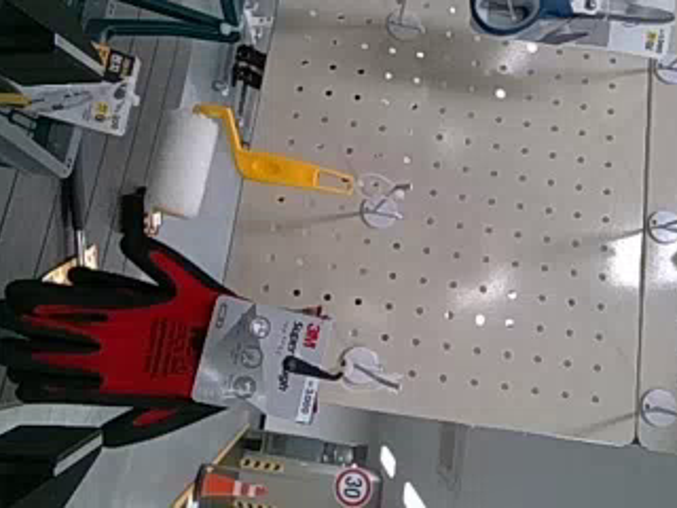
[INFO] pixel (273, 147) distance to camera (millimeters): 449
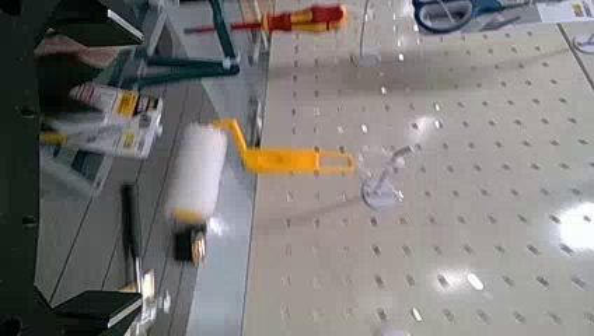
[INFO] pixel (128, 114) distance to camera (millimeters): 291
